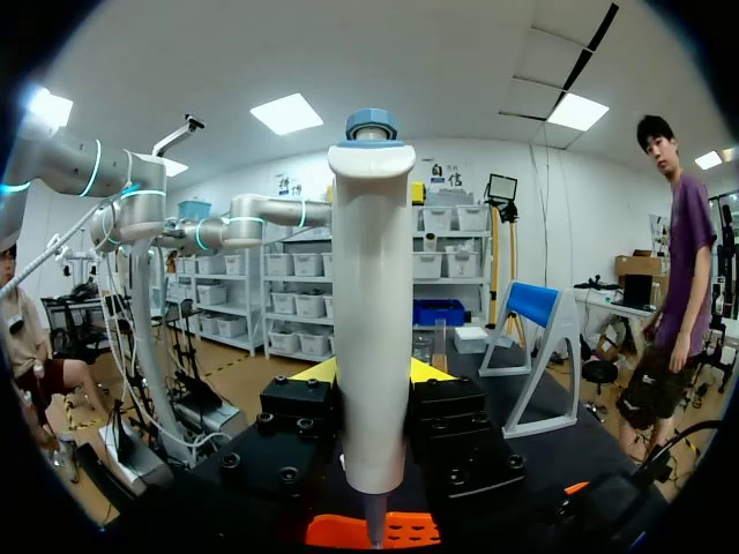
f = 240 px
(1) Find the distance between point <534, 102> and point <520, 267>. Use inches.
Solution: Roughly 71.6 inches in a straight line.
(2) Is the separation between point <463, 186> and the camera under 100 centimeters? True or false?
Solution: false
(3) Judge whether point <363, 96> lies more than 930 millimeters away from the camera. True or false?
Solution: true
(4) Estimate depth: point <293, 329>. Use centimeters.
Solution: Looks like 276.3 centimeters.
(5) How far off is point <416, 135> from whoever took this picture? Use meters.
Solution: Its depth is about 2.601 meters.
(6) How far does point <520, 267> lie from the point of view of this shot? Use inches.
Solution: That's 95.4 inches.
